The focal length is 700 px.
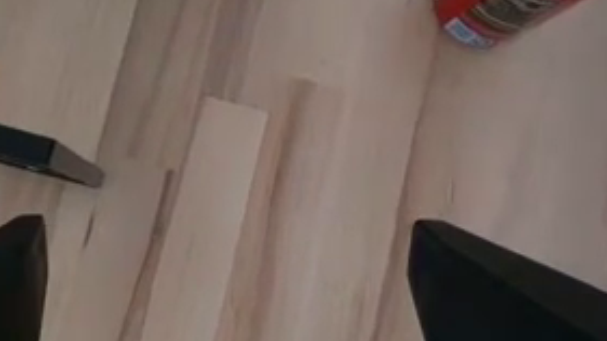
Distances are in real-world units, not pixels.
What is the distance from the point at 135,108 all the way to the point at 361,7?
0.16m

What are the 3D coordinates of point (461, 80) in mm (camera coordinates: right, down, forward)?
(99, -58, 471)

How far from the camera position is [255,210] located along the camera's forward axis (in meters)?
0.44

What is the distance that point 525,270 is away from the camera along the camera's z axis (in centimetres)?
9.5

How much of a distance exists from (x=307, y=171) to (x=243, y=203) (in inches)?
1.80

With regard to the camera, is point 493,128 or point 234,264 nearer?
point 234,264

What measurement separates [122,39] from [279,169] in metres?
0.13

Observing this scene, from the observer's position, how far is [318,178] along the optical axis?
44.9 cm

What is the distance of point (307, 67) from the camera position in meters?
0.45

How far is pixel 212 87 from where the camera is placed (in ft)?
1.45

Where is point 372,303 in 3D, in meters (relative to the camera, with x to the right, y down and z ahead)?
(0.040, 0.081, 0.448)

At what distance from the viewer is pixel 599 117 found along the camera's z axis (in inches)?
19.09

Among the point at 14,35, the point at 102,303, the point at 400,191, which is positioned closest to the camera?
the point at 14,35

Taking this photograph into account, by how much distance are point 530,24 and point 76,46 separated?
25.9cm

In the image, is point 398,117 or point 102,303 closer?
point 102,303

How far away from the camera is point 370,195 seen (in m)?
0.45

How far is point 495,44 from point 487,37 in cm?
1.1

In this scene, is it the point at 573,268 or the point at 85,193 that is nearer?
the point at 85,193

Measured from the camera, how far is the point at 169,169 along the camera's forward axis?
433 millimetres

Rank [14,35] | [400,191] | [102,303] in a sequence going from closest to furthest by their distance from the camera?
[14,35] < [102,303] < [400,191]

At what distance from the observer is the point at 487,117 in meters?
0.47

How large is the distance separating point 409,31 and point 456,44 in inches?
1.26

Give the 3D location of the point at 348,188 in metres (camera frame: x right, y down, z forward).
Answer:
(0.026, 0.011, 0.452)
